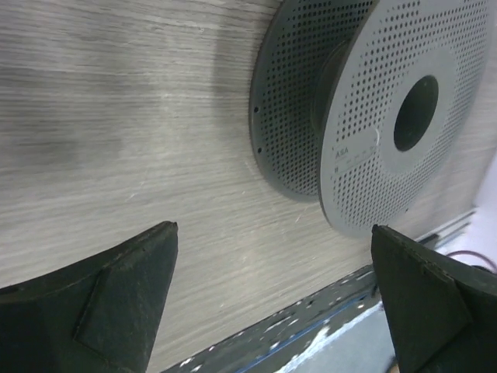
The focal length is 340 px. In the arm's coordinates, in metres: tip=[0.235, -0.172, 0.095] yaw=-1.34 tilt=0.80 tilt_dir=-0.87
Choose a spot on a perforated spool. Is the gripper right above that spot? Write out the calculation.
Perforated spool: pixel (422, 39)
Going straight down, the gripper lands at: (180, 165)
Offset right in the image ≈ 0.127 m
Offset up in the image ≈ 0.067 m
Image right, in the arm's axes = (cos(yaw), sin(yaw)) = (cos(-1.34), sin(-1.34)) = (0.229, -0.973)
Image up, in the arm's axes = (-sin(yaw), cos(yaw)) = (0.973, 0.229)
Move = offset right × image right + offset up × image up = 0.127 × (0.229, -0.973) + 0.067 × (0.973, 0.229) = (0.094, -0.108) m
Target = tip + move = (0.235, -0.172) + (0.094, -0.108) = (0.329, -0.280) m
Length of the move = √(0.094² + (-0.108)²) = 0.143 m
Lined up (within 0.02 m)? 0.143 ≥ 0.02, so no
